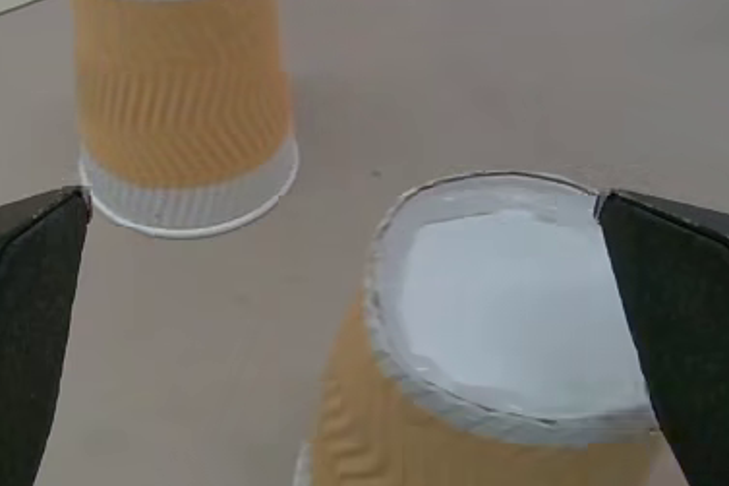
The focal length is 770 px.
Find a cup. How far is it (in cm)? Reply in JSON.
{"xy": [190, 153], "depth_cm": 22.1}
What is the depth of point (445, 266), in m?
0.124
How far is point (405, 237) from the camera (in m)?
0.129
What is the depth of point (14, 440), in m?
0.075
